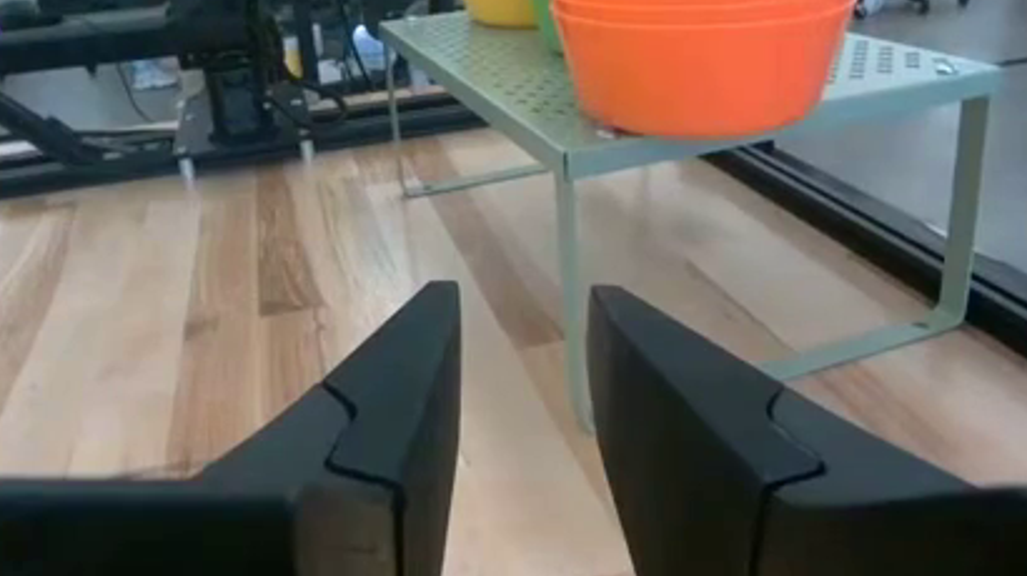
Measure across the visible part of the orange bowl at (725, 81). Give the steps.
Real size ≈ 9.4 cm
Opposite edges: (572, 75), (825, 73)
Size in the image = √((825 - 572)² + (75 - 73)²) = 253 px
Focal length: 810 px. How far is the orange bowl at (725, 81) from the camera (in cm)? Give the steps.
Depth = focal length × real size / size in the image = 810 × 9.4 / 253 = 30.1 cm
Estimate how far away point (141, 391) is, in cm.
42.1
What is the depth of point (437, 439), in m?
0.08
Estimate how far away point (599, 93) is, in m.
0.32
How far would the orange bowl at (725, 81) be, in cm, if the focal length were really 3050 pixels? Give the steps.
Depth = focal length × real size / size in the image = 3050 × 9.4 / 253 = 113.3 cm
